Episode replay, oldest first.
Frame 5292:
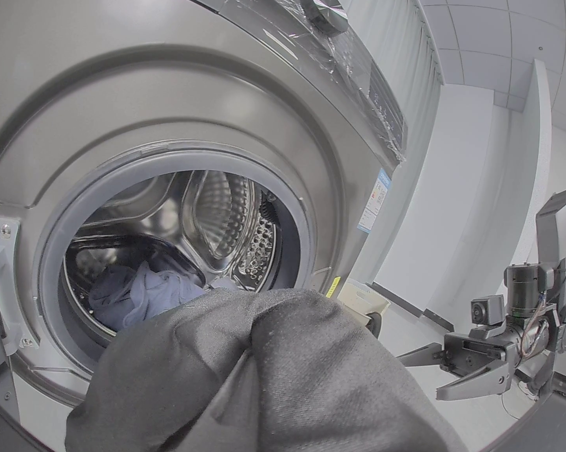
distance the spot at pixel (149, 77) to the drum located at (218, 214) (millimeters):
409
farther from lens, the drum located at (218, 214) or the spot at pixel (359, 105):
drum located at (218, 214)
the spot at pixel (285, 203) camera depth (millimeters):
218
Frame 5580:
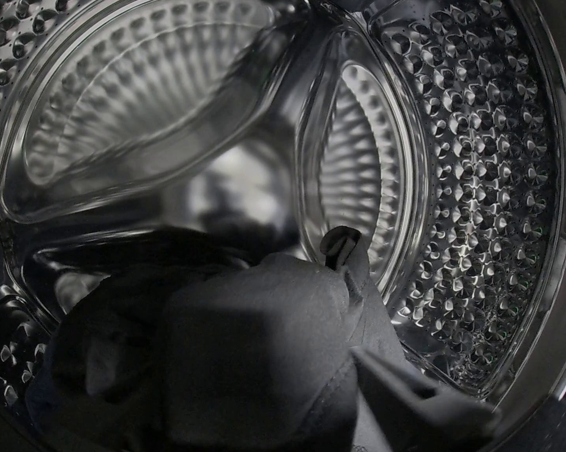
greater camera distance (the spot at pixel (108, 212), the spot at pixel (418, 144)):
spot at pixel (418, 144)
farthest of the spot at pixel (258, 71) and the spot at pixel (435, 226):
spot at pixel (435, 226)
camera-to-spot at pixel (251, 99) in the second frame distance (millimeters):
142
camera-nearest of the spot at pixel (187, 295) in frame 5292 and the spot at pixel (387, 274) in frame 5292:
spot at pixel (187, 295) in frame 5292
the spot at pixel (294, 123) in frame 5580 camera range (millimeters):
155
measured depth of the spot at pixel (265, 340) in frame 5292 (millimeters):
62
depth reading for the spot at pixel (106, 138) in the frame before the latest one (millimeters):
103
